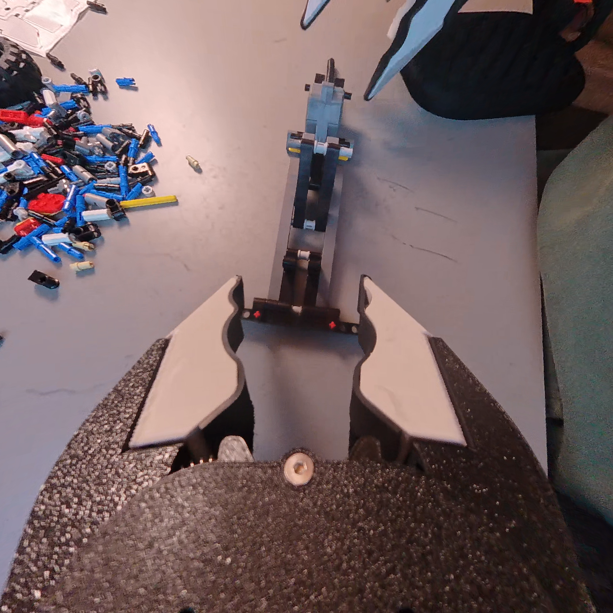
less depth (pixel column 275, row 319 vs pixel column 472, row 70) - Pixel column 275, row 319.
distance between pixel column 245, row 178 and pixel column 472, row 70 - 237 mm.
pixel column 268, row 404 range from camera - 163 mm.
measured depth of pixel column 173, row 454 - 58 mm.
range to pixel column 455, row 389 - 74 mm.
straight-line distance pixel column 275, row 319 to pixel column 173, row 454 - 112 mm.
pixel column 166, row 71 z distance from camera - 238 mm.
